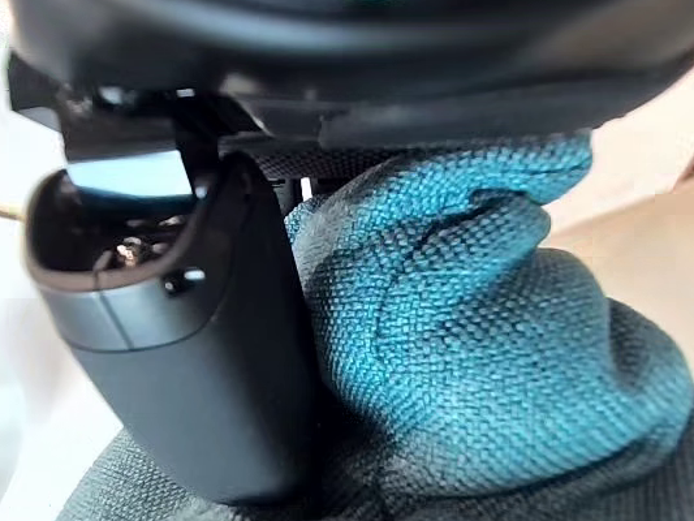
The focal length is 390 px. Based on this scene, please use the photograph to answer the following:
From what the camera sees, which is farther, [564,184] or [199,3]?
[564,184]

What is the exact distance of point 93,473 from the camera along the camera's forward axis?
0.285ft

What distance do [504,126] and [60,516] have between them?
0.121m

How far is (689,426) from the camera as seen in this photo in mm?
61

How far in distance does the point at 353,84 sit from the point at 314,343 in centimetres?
3.9

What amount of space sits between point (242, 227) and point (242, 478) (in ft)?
0.129

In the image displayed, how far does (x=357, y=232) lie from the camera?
64mm

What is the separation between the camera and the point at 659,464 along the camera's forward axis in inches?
2.30

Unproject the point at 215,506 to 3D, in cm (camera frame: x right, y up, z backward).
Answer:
(-2.2, -4.1, -6.3)

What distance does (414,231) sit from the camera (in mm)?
62

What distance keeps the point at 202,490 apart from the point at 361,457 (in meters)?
0.026

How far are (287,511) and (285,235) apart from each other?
45mm

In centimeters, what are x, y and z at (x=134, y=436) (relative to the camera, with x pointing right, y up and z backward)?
(-3.3, -2.8, -6.1)

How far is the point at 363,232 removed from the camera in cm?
6.3

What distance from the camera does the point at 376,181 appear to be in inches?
2.53

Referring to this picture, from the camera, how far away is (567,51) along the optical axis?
0.047m

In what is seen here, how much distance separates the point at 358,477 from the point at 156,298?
4.1 cm

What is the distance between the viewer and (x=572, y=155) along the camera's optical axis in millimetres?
62

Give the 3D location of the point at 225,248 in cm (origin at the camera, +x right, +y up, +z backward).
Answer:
(-1.7, 0.2, -5.5)
